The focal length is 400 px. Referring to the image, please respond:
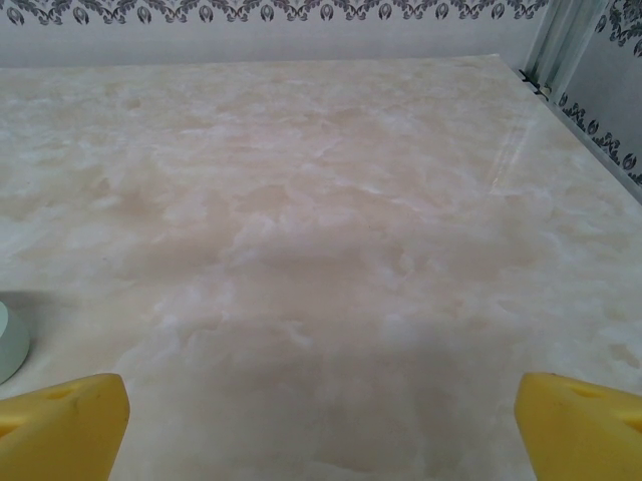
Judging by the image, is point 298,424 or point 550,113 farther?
point 550,113

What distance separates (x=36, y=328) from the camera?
194 millimetres

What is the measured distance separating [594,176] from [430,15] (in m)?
0.24

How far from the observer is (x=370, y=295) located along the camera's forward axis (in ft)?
0.69

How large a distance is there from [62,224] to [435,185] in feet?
0.80

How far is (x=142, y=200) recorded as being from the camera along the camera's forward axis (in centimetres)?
25.9

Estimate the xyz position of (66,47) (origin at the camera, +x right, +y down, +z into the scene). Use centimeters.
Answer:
(-25.8, -20.0, 39.5)

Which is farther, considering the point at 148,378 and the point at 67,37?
the point at 67,37

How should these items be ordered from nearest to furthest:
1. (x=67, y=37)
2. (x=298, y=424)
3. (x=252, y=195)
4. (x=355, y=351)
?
(x=298, y=424) → (x=355, y=351) → (x=252, y=195) → (x=67, y=37)

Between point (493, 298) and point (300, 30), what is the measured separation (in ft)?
1.10

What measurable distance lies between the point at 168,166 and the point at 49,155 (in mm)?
93

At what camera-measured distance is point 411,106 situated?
0.35 m

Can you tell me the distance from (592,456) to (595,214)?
236 mm

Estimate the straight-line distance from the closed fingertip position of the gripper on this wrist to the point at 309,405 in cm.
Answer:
8.5

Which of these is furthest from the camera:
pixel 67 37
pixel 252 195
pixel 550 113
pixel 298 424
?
pixel 67 37

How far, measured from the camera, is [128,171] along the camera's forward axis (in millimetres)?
280

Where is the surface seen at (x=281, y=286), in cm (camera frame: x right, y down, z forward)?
(-2.2, 2.2, 21.4)

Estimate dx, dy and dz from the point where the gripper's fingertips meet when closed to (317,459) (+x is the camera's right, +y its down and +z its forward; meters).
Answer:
(-0.002, 0.050, 0.063)

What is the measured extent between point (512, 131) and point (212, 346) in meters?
0.29

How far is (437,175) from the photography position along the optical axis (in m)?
0.28

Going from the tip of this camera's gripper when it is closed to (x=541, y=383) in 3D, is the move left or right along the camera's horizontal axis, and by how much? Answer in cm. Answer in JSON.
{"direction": "right", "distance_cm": 4.7}

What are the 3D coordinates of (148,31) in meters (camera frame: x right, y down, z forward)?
(-0.173, -0.214, 0.392)

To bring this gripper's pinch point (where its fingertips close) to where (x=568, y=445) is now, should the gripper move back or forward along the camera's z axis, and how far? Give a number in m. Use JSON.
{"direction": "back", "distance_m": 0.017}

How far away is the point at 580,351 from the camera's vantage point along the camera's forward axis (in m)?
0.19

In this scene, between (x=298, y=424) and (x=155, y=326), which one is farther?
(x=155, y=326)

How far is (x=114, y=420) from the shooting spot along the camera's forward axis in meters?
0.09

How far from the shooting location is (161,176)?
27.6 cm
